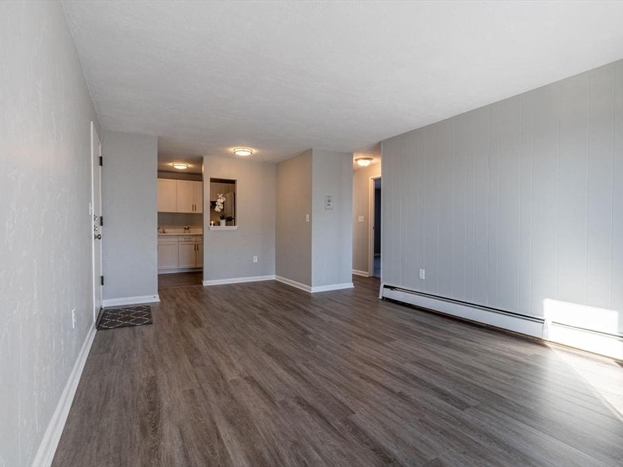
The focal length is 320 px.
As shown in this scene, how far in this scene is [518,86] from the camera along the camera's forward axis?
124 inches

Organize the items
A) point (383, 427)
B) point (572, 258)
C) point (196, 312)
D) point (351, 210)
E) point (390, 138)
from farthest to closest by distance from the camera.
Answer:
point (351, 210) → point (390, 138) → point (196, 312) → point (572, 258) → point (383, 427)

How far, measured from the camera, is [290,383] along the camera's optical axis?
2295 millimetres

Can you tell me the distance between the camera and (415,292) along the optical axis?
454 cm

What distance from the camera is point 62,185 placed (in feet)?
6.45

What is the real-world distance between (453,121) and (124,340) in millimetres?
4445

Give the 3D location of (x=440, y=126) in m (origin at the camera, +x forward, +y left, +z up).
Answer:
(4.19, -1.67, 1.38)

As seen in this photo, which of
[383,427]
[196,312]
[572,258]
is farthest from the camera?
[196,312]

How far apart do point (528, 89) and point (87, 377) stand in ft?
15.2

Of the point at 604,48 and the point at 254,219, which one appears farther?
the point at 254,219

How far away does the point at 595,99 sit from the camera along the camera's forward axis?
2858mm

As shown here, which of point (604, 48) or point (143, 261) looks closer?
point (604, 48)

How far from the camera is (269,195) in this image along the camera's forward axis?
676 cm

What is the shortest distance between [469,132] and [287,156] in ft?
10.7

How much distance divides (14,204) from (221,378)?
1.73m

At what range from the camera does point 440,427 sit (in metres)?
1.81

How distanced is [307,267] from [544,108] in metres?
3.90

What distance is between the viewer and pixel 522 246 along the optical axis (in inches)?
133

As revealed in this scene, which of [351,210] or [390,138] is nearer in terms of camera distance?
[390,138]

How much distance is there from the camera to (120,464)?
4.88 feet

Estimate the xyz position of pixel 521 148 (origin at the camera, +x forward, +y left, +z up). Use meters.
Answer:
(3.37, -2.18, 0.89)

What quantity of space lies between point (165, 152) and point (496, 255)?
214 inches

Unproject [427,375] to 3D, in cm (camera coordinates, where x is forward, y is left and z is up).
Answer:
(245, -87, -107)
